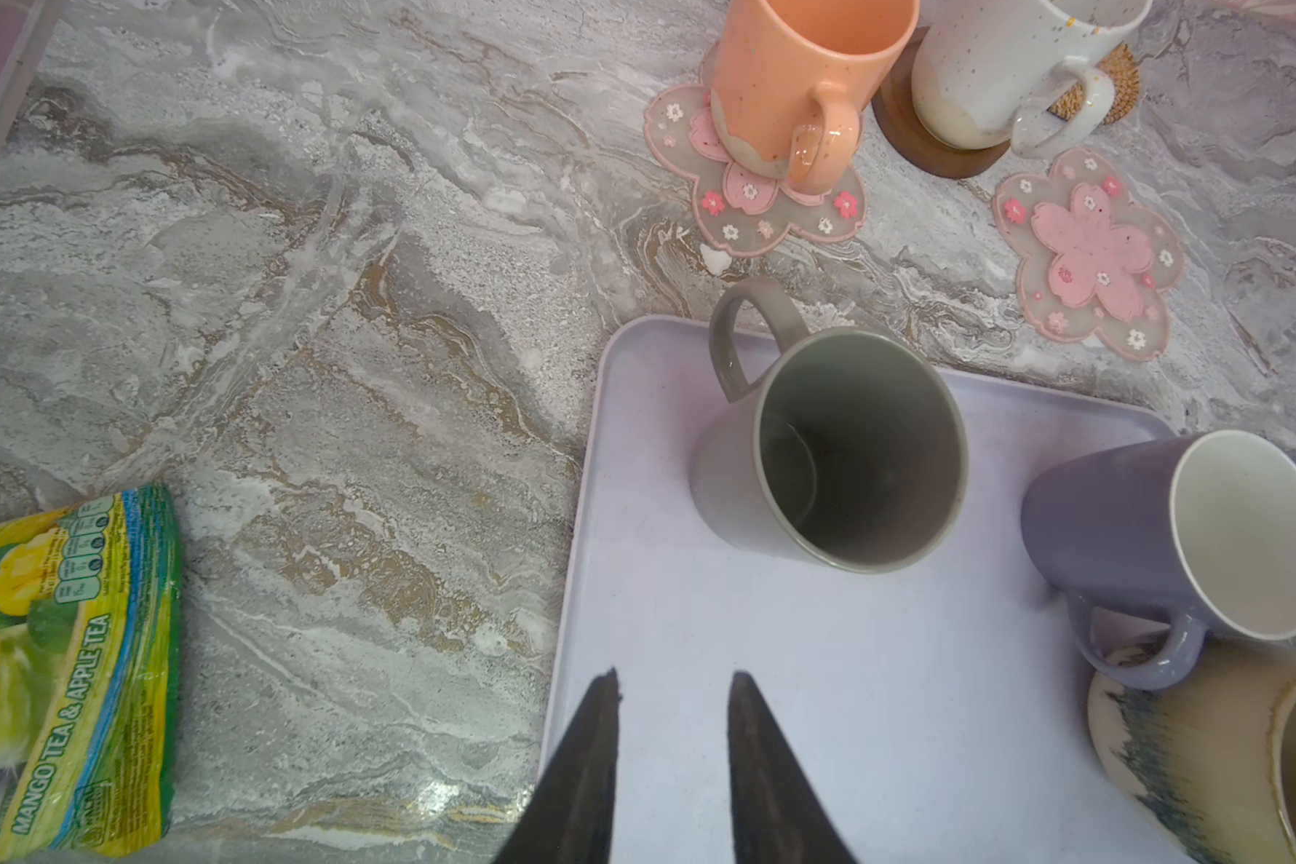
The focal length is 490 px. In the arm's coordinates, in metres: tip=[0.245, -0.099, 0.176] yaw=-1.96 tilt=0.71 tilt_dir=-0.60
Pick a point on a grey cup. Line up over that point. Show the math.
Grey cup: at (835, 444)
Going straight down, the gripper lands at: (613, 600)
Offset right in the picture ≈ 0.110 m
Offset up in the picture ≈ 0.073 m
Picture right, in the arm's axes = (cos(yaw), sin(yaw)) = (cos(-1.96), sin(-1.96)) = (-0.379, -0.925)
Picture up, in the arm's axes = (-sin(yaw), cos(yaw)) = (0.925, -0.379)
Move = offset right × picture right + offset up × picture up = 0.110 × (-0.379, -0.925) + 0.073 × (0.925, -0.379) = (0.026, -0.129) m
Goal = tip + move = (0.245, -0.099) + (0.026, -0.129) = (0.271, -0.228) m
Length of the move = √(0.026² + (-0.129)²) = 0.132 m
Lined up already (within 0.02 m)? 0.132 ≥ 0.02, so no
